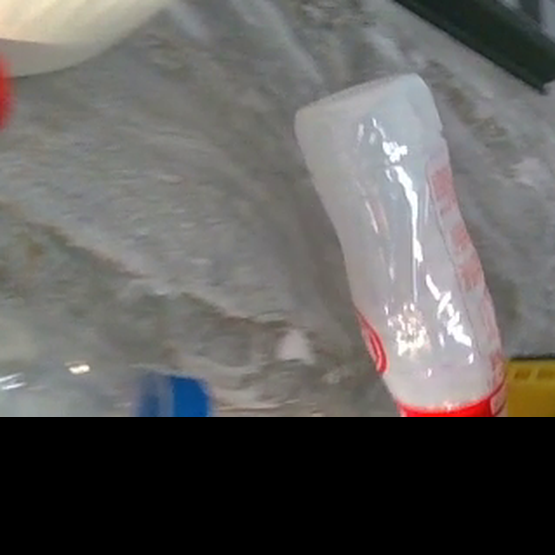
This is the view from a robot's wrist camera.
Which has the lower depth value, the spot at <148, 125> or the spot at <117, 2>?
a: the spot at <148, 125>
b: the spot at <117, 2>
b
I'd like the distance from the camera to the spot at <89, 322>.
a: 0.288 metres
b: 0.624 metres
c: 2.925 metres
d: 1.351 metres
a
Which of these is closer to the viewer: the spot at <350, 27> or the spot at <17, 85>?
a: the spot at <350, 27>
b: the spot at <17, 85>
b
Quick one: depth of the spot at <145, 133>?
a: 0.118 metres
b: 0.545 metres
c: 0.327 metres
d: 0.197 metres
c
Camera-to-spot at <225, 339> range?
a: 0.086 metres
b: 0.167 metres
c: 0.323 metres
c
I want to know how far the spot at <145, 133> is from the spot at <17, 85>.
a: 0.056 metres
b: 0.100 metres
a
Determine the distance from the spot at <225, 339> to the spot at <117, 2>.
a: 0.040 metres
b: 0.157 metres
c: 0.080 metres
b
